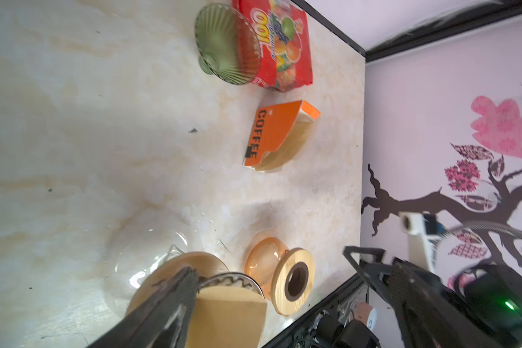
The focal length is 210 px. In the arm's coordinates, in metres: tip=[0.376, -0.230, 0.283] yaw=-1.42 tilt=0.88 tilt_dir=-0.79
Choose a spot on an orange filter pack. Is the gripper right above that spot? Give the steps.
Orange filter pack: at (274, 134)
Spot straight below the gripper: (153, 203)
Gap right in the picture: about 0.159 m
Gap up in the picture: about 0.098 m
Picture right, in the arm's axes = (cos(yaw), sin(yaw)) = (cos(-1.42), sin(-1.42)) = (0.150, -0.989)
Picture up, in the arm's axes = (-sin(yaw), cos(yaw)) = (0.989, 0.150)
Move = gap right * picture right + gap up * picture up = 0.159 * (0.150, -0.989) + 0.098 * (0.989, 0.150) = (0.121, -0.143) m
Goal = tip + move = (0.376, -0.230) + (0.121, -0.143) = (0.497, -0.373) m
Distance to move = sqrt(0.121^2 + (-0.143)^2) = 0.187 m
Lined up (within 0.02 m)? 0.187 >= 0.02, so no
